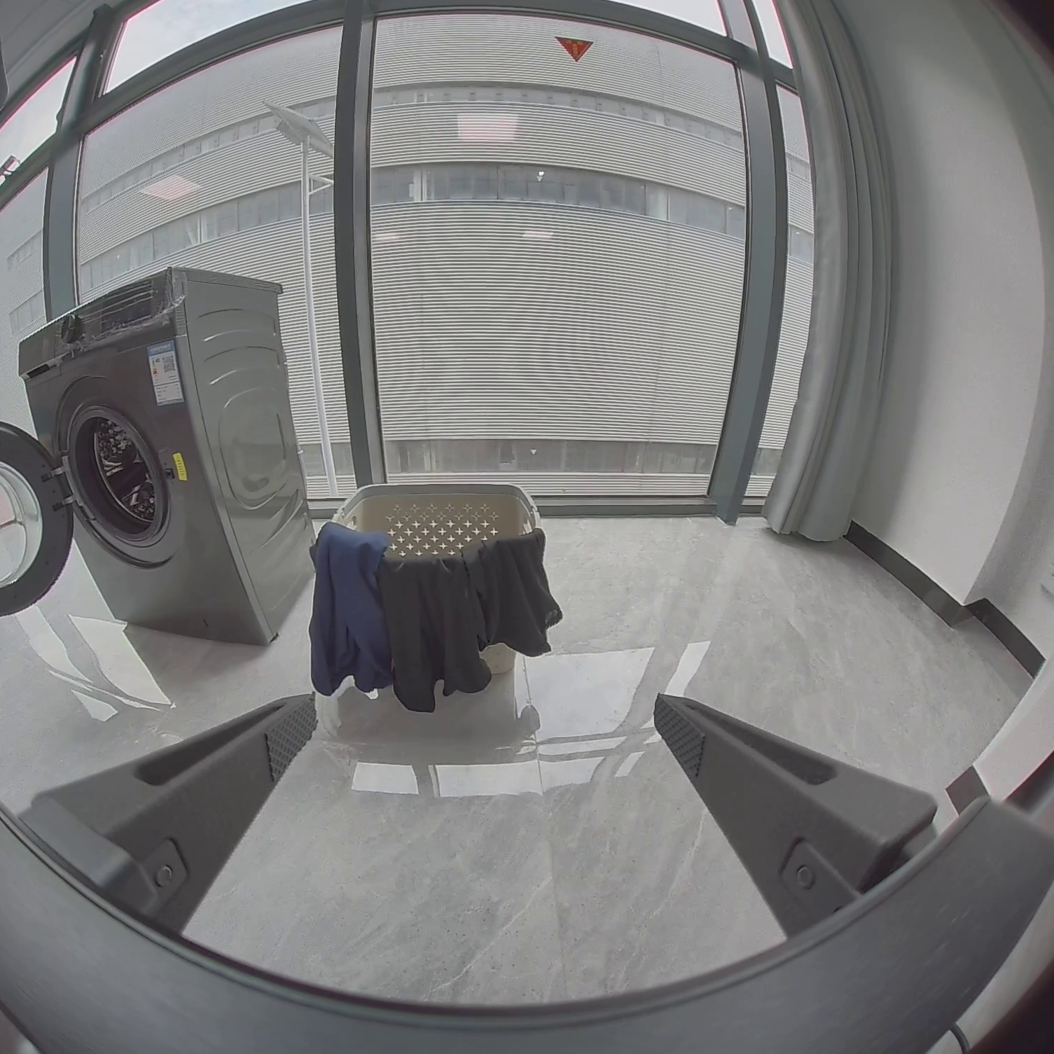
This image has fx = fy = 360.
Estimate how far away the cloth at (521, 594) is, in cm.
62.6
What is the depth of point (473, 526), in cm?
84.7
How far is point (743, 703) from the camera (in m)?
0.632
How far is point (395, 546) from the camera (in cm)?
86.9
